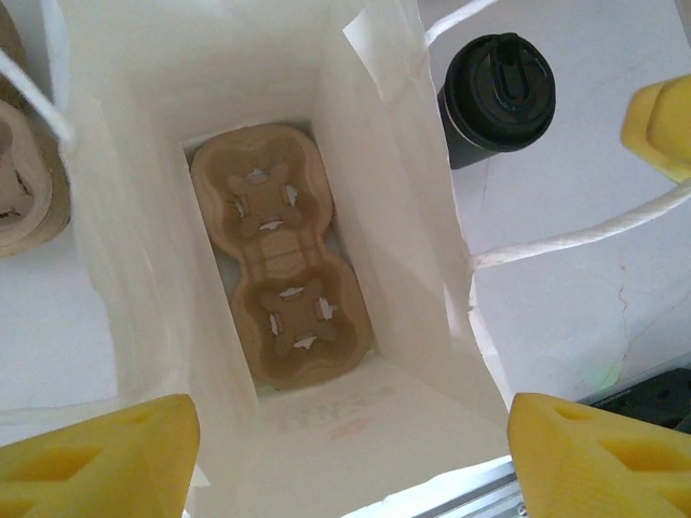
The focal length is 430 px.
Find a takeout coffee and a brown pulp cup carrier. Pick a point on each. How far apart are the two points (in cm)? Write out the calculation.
Takeout coffee: pixel (499, 86), depth: about 30.4 cm
Brown pulp cup carrier: pixel (281, 254), depth: about 34.3 cm
Difference in the image plane: about 20.2 cm
Depth difference = 34.3 - 30.4 = 3.9 cm
Straight-line distance = sqrt(difference in the image plane^2 + depth difference^2) = sqrt(20.2^2 + 3.9^2) = 20.6 cm
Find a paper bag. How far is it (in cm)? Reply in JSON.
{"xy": [130, 270], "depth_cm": 14.7}
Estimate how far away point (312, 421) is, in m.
0.247
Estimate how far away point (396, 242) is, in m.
0.231
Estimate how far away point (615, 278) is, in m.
0.450
